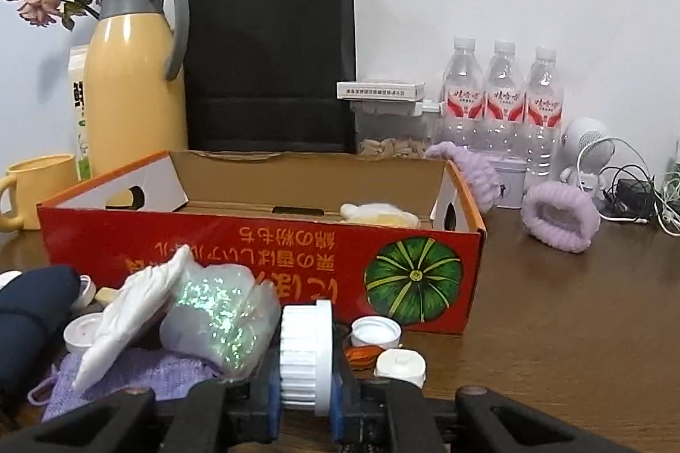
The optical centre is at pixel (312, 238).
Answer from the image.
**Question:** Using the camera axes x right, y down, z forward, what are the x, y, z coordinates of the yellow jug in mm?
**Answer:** -203, -167, 491

